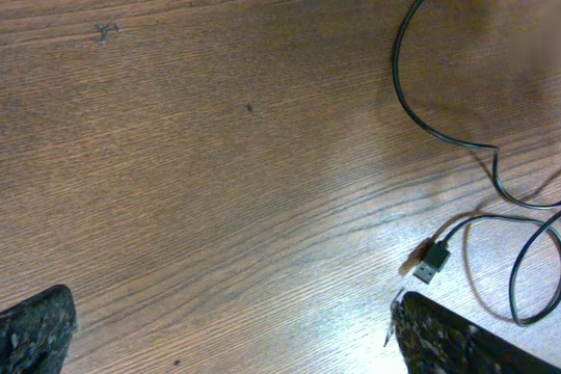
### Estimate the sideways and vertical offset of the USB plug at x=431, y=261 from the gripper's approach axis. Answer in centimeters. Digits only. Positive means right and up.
14, -8

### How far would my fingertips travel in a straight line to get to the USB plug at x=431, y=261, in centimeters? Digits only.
20

